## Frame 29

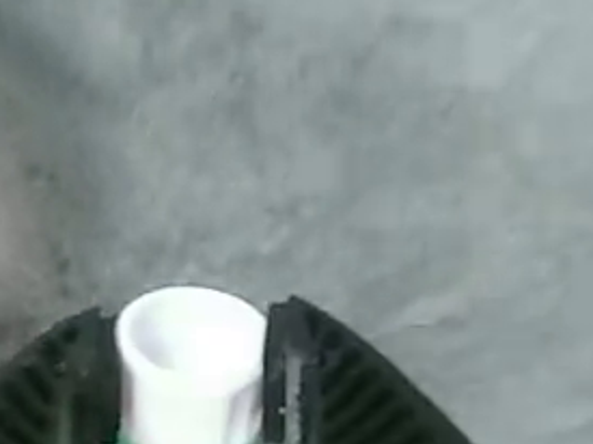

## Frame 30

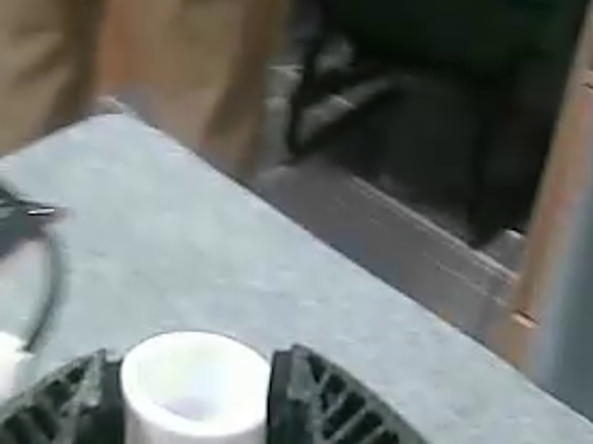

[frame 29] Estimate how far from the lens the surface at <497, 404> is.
168 mm
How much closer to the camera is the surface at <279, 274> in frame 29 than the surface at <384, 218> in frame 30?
1575 mm
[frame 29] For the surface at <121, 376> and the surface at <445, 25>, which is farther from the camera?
the surface at <445, 25>
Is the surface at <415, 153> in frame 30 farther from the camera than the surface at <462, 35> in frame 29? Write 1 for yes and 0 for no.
1
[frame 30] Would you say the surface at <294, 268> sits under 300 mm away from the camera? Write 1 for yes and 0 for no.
0
